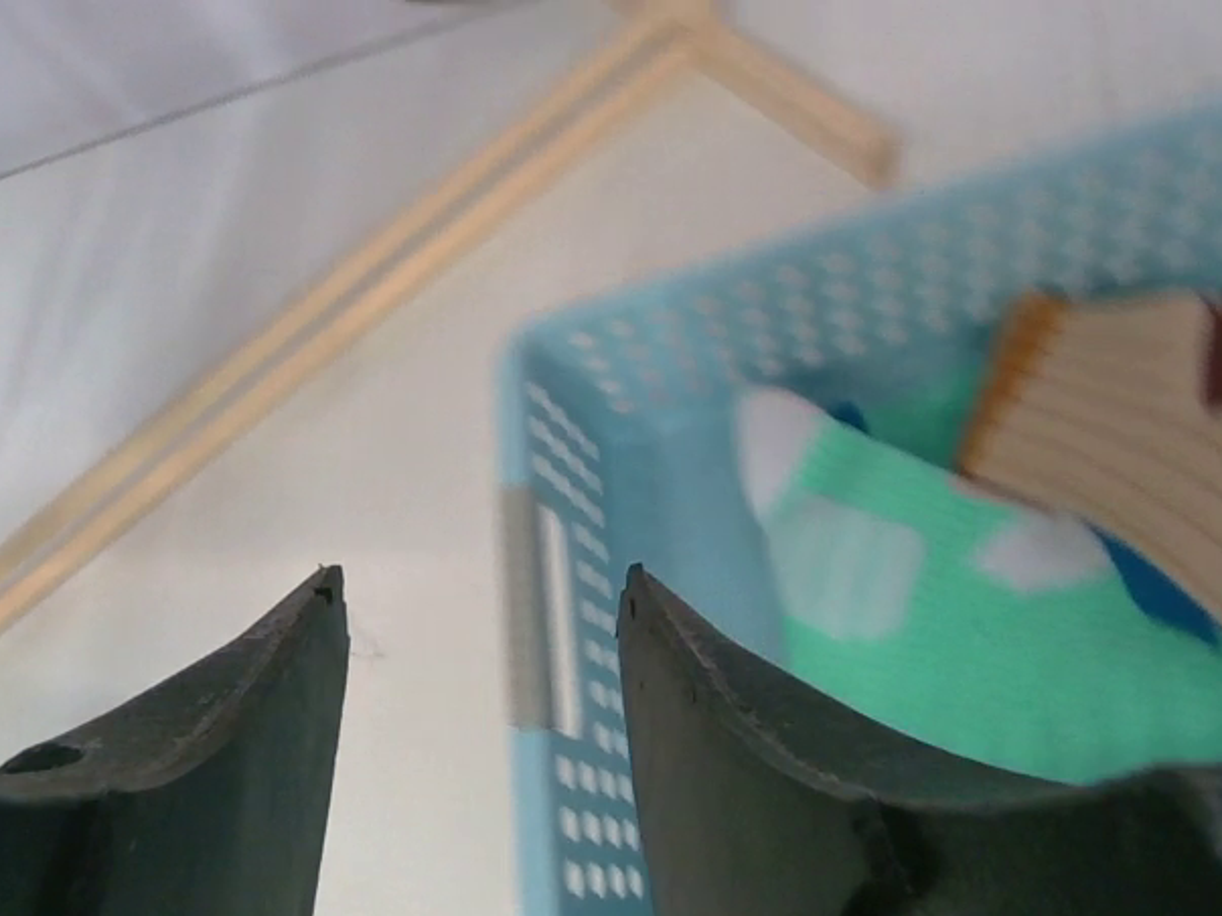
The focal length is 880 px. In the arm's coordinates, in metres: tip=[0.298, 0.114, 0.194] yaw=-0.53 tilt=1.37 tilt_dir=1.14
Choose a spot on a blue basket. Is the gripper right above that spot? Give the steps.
Blue basket: at (540, 608)
Where the gripper would land: (731, 747)
Gap right in the picture ≈ -0.037 m
Gap up in the picture ≈ 0.033 m
Picture right, in the arm's axes = (cos(yaw), sin(yaw)) = (cos(-0.53), sin(-0.53)) = (0.863, -0.506)
Picture up, in the arm's axes = (-sin(yaw), cos(yaw)) = (0.506, 0.863)
Move = gap right × picture right + gap up × picture up = -0.037 × (0.863, -0.506) + 0.033 × (0.506, 0.863) = (-0.015, 0.047) m
New position = tip + move = (0.298, 0.114) + (-0.015, 0.047) = (0.283, 0.161) m
Length of the move = √((-0.015)² + 0.047²) = 0.049 m
Lined up (within 0.02 m)? 0.049 ≥ 0.02, so no
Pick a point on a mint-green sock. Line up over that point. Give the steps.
Mint-green sock: at (1006, 608)
Where the gripper would land: (731, 747)
Gap right in the picture ≈ 0.091 m
Gap up in the picture ≈ 0.028 m
Picture right, in the arm's axes = (cos(yaw), sin(yaw)) = (cos(-0.53), sin(-0.53)) = (0.863, -0.506)
Picture up, in the arm's axes = (-sin(yaw), cos(yaw)) = (0.506, 0.863)
Move = gap right × picture right + gap up × picture up = 0.091 × (0.863, -0.506) + 0.028 × (0.506, 0.863) = (0.093, -0.022) m
New position = tip + move = (0.298, 0.114) + (0.093, -0.022) = (0.391, 0.092) m
Length of the move = √(0.093² + (-0.022)²) = 0.096 m
Lined up before the move (within 0.02 m)? 0.096 ≥ 0.02, so no
